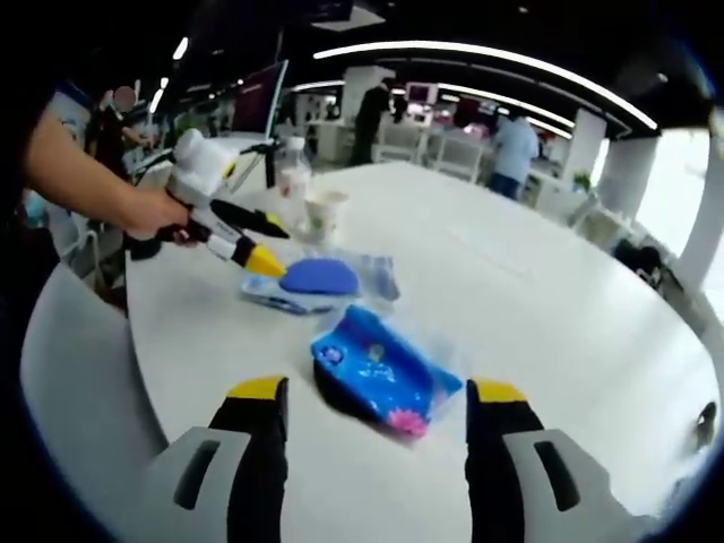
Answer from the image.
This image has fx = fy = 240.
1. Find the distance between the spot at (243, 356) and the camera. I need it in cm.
About 22.9 centimeters
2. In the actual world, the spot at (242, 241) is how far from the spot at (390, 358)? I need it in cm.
About 19.8 centimeters
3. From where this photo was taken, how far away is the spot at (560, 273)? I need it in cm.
About 44.5 centimeters
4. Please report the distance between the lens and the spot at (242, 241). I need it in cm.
About 23.5 centimeters
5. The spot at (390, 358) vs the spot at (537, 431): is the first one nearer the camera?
No
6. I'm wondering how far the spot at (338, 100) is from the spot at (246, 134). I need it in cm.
About 524.9 centimeters
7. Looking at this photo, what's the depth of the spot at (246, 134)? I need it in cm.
About 58.5 centimeters
